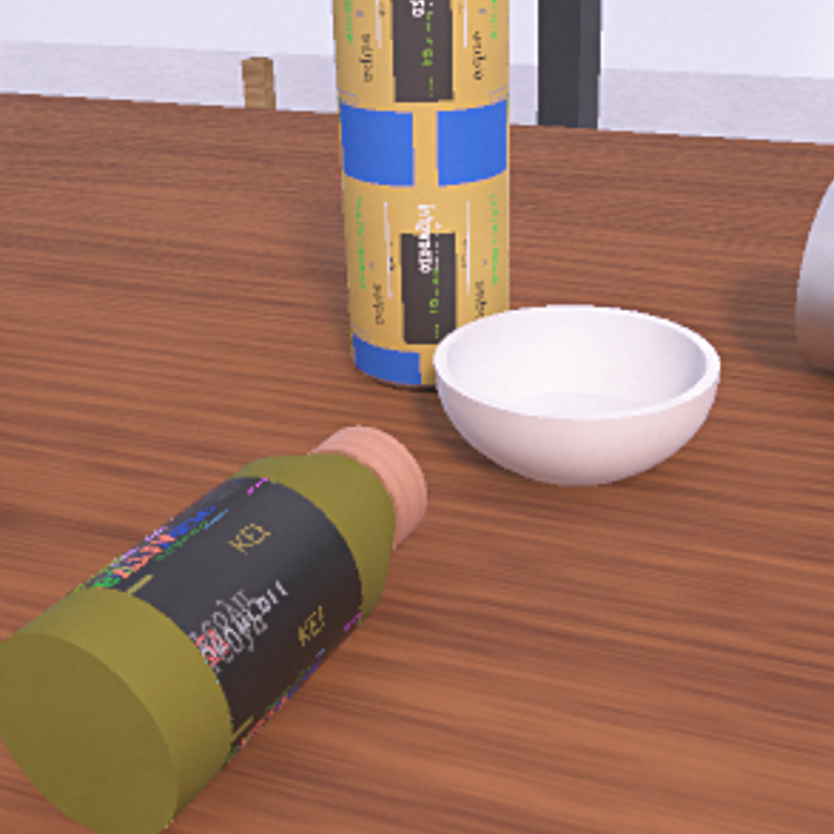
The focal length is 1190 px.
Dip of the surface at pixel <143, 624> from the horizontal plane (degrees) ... 23
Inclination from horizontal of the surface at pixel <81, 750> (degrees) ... 90
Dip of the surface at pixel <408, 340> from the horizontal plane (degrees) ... 90
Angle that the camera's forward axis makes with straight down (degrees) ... 64
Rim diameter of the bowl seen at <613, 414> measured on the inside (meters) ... 0.073
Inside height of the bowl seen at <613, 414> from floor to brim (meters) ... 0.024
